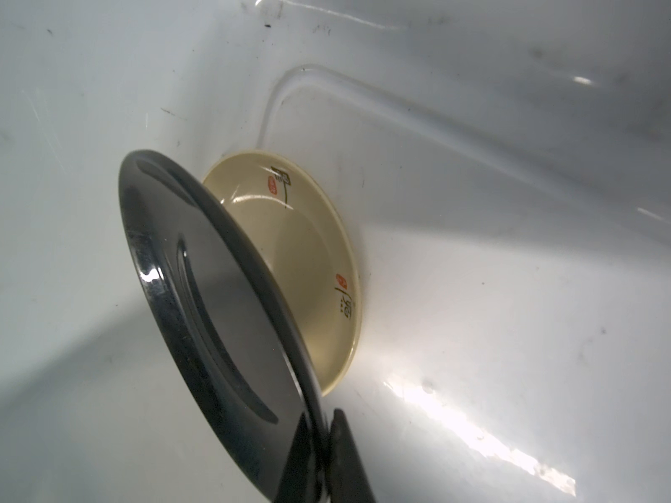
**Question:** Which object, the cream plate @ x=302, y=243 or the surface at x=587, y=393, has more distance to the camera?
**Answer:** The cream plate @ x=302, y=243

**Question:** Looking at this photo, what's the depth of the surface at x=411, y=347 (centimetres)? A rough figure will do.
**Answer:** 14 centimetres

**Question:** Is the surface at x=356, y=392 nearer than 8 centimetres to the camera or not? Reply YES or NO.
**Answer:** NO

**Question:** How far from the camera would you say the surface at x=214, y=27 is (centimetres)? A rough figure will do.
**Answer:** 14 centimetres

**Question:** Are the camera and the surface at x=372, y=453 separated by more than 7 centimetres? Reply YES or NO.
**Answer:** YES

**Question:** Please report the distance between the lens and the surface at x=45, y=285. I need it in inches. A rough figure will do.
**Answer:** 6 inches

